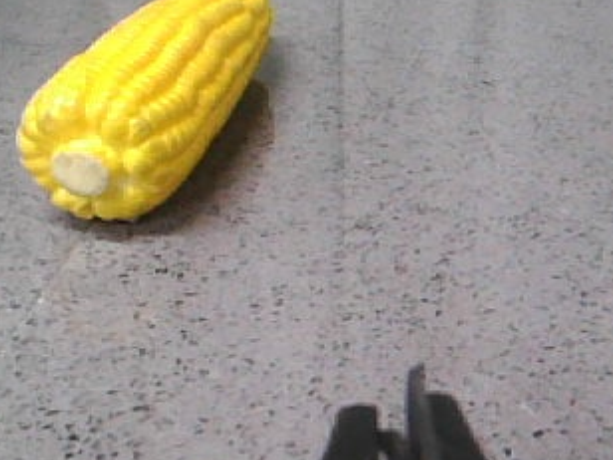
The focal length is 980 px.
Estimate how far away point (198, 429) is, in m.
0.225
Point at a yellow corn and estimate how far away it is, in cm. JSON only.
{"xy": [116, 130], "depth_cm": 28.2}
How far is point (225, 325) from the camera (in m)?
0.260
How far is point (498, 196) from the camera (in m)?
0.329
